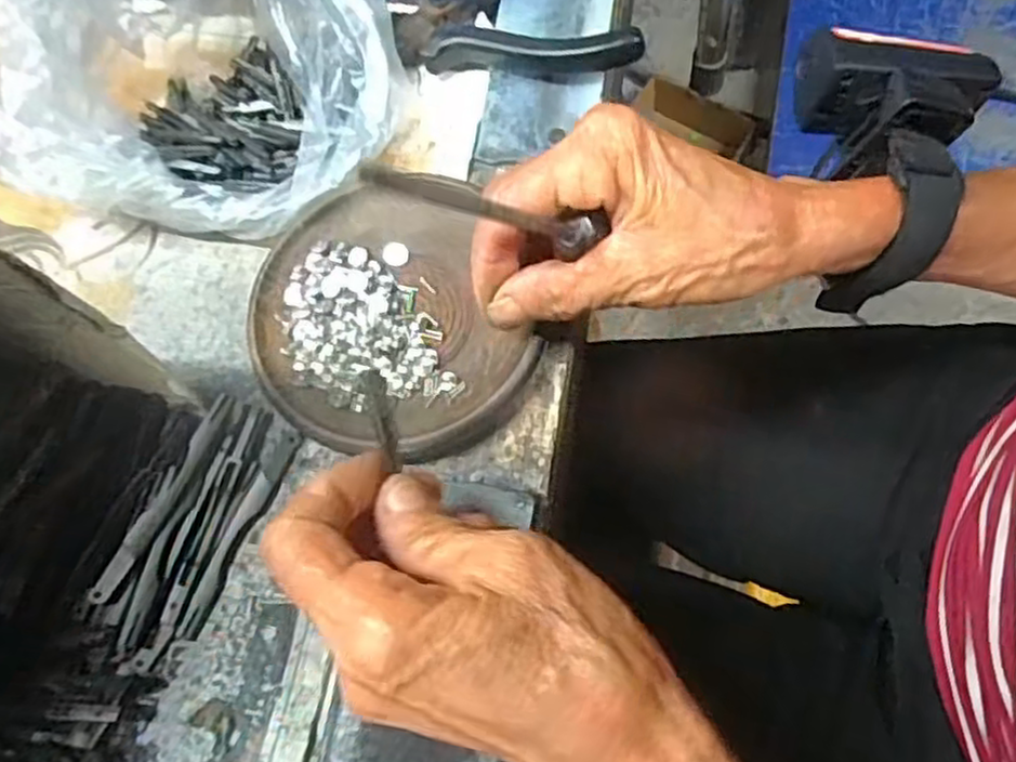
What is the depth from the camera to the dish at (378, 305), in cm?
30.0
